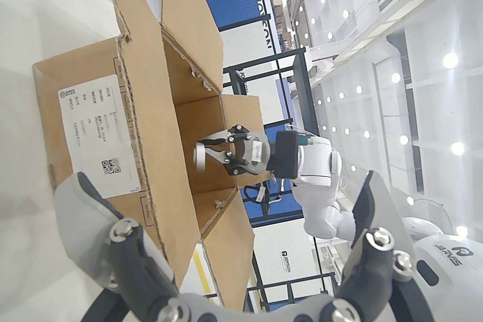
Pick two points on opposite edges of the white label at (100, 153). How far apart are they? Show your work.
True size: about 12.7 cm
Opposite edges: (86, 82), (110, 197)
Apparent size = sqrt((110 - 86)^2 + (197 - 82)^2) = 117 px
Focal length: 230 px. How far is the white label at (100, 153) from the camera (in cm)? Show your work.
Distance from the camera = focal length * true size / apparent size = 230 * 12.7 / 117 = 25.0 cm
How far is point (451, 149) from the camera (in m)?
4.171
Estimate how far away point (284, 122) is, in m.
3.195
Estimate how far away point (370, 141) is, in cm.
594.7
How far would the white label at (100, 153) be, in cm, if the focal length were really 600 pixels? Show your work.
Distance from the camera = focal length * true size / apparent size = 600 * 12.7 / 117 = 65.1 cm
